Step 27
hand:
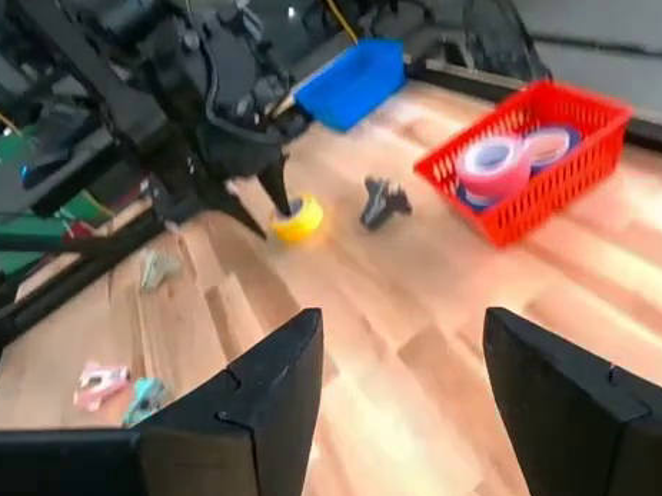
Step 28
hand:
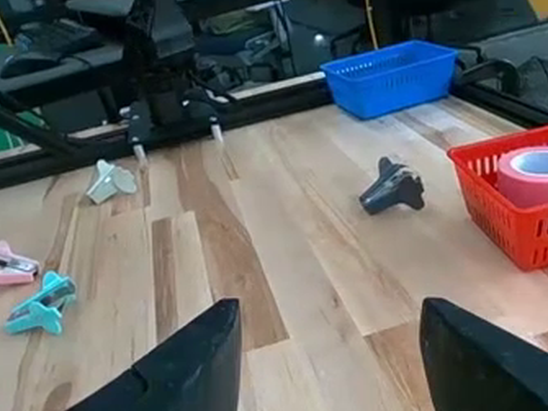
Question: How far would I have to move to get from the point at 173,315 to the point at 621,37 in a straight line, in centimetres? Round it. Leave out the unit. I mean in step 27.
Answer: 235

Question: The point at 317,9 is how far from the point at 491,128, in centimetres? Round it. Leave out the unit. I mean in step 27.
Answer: 367

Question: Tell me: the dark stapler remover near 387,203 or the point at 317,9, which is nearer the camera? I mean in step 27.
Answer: dark stapler remover near 387,203

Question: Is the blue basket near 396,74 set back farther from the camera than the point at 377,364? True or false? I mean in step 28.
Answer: true

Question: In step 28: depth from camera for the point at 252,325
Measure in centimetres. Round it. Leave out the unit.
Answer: 37

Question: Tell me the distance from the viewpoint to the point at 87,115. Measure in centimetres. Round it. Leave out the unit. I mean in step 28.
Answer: 114

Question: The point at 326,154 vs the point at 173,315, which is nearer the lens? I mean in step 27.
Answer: point at 173,315

